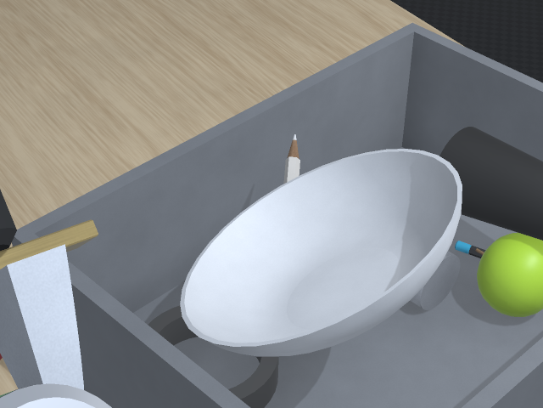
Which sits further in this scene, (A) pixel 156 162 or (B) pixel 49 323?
(A) pixel 156 162

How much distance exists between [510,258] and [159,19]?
0.539 metres

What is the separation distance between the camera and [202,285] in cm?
69.7

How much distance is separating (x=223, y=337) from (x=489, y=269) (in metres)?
0.224

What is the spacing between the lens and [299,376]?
750 millimetres

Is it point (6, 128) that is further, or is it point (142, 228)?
point (6, 128)

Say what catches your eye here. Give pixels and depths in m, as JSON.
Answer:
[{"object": "bowl", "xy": [325, 254], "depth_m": 0.717}]

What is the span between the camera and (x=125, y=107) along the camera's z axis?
101.9cm

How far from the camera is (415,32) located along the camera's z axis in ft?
2.938

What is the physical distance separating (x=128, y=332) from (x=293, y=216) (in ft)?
0.546

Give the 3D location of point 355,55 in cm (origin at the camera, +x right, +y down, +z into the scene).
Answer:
(6.8, -11.9, 86.4)

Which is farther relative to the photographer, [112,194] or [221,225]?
[221,225]

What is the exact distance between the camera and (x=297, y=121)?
836mm

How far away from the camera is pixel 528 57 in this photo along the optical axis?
2.782 m

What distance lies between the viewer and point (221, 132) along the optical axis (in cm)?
77.8

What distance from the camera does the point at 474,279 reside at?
83.1 cm

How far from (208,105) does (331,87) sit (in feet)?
0.675

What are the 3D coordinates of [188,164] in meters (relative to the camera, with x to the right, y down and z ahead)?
(-0.059, -0.028, 0.765)
